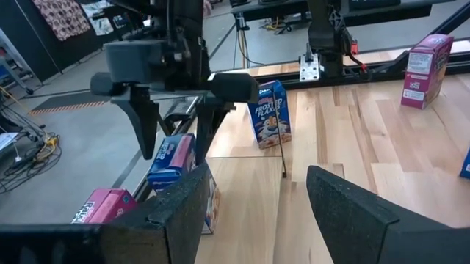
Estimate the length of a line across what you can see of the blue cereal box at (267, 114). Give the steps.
Real size ≈ 7.2 cm
Edges: (251, 118), (288, 110)
Size in pixels = √((288 - 251)² + (118 - 110)²) = 38 px
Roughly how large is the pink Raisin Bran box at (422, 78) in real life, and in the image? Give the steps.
Real size ≈ 13.8 cm
Edges: (415, 107), (434, 35)
Size in pixels = √((434 - 415)² + (107 - 35)²) = 74 px
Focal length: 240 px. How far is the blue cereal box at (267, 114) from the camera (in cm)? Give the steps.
Depth = focal length · real size / size in pixels = 240 · 7.2 / 38 = 45.5 cm
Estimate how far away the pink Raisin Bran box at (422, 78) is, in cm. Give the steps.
Depth = focal length · real size / size in pixels = 240 · 13.8 / 74 = 44.8 cm
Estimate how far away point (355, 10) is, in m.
0.882
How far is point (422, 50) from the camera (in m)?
0.424
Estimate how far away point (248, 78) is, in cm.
22.7
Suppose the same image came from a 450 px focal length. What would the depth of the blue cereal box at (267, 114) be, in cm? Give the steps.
Depth = focal length · real size / size in pixels = 450 · 7.2 / 38 = 85.3 cm
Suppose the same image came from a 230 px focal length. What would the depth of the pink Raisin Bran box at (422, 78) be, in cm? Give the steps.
Depth = focal length · real size / size in pixels = 230 · 13.8 / 74 = 42.9 cm
